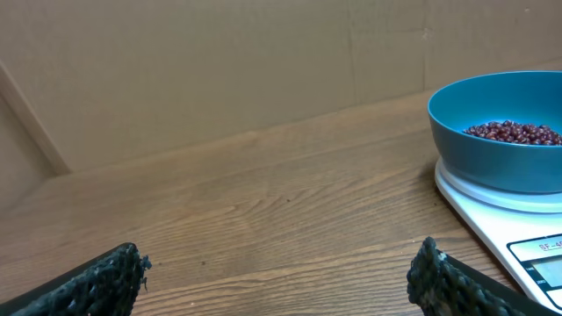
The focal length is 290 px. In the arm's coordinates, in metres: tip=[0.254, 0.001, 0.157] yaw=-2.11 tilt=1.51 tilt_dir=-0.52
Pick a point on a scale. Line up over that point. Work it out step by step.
Scale: pixel (514, 219)
Going straight down, the gripper lands: below the image
Gap right in the image ≈ 0.185 m
Gap up in the image ≈ 0.129 m
Image right, in the arm's axes = (cos(yaw), sin(yaw)) = (cos(-2.11), sin(-2.11)) = (-0.513, -0.858)
Image up, in the arm's axes = (-sin(yaw), cos(yaw)) = (0.858, -0.513)
Move = gap right · image right + gap up · image up = 0.185 · (-0.513, -0.858) + 0.129 · (0.858, -0.513) = (0.016, -0.225) m
Goal = tip + move = (0.254, 0.001) + (0.016, -0.225) = (0.270, -0.224) m
Distance to move = √(0.016² + (-0.225)²) = 0.226 m
Lined up to begin with (within 0.02 m)? 0.226 ≥ 0.02, so no
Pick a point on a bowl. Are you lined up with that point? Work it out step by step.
Bowl: pixel (518, 96)
Going straight down, the gripper lands: below the image
Gap right in the image ≈ 0.264 m
Gap up in the image ≈ 0.258 m
Image right, in the arm's axes = (cos(yaw), sin(yaw)) = (cos(-2.11), sin(-2.11)) = (-0.513, -0.858)
Image up, in the arm's axes = (-sin(yaw), cos(yaw)) = (0.858, -0.513)
Move = gap right · image right + gap up · image up = 0.264 · (-0.513, -0.858) + 0.258 · (0.858, -0.513) = (0.086, -0.359) m
Goal = tip + move = (0.254, 0.001) + (0.086, -0.359) = (0.340, -0.358) m
Distance to move = √(0.086² + (-0.359)²) = 0.369 m
Lined up (within 0.02 m)? 0.369 ≥ 0.02, so no
